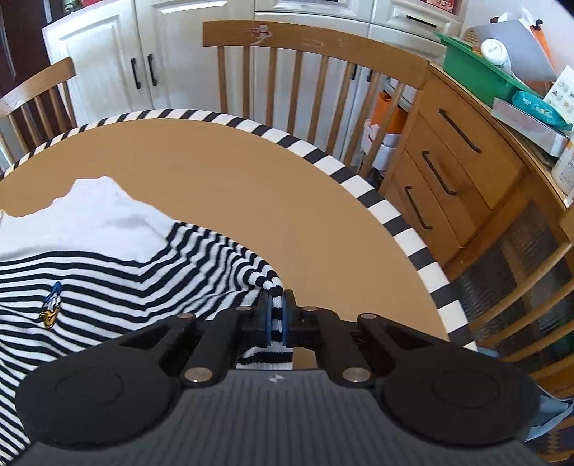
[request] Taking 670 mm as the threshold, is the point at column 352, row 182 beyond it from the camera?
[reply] No.
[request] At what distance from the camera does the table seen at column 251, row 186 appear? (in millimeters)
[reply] 295
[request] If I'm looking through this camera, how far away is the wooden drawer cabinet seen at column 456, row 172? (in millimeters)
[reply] 575
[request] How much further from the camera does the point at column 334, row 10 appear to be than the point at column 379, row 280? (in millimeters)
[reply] 538
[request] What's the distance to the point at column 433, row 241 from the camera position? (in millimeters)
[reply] 674
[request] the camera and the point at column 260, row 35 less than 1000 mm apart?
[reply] Yes.
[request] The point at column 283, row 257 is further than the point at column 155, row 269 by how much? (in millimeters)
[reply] 40
